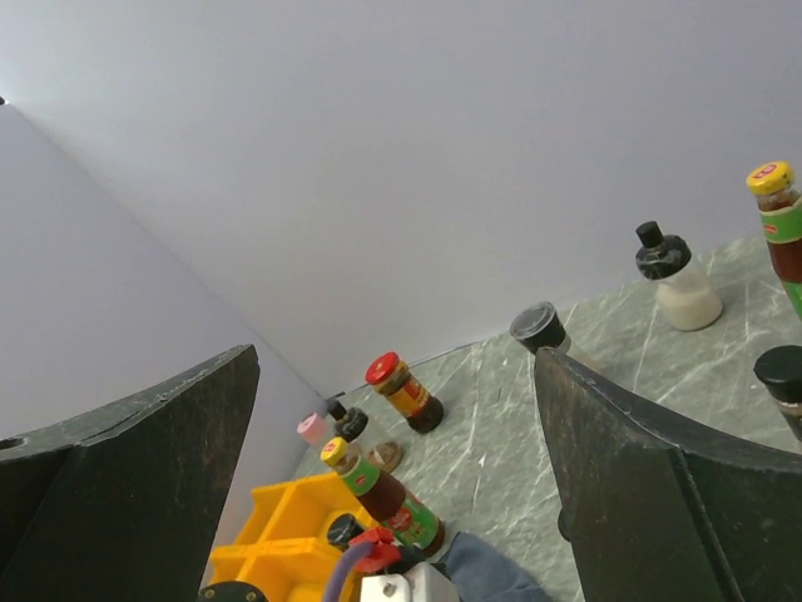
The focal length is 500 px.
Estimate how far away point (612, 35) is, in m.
0.585
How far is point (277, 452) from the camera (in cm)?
107.5
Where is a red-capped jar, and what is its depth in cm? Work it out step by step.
Position in the image: (389, 375)
Endpoints: (374, 361), (438, 425)
Apparent span = sqrt((438 - 374)^2 + (425 - 361)^2) = 91 px
Physical span ≈ 14.8 cm
Depth = focal length * physical span / apparent span = 500 * 14.8 / 91 = 81.3 cm
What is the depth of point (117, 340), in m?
0.916
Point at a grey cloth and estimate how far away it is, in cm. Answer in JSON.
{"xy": [485, 576], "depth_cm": 51.8}
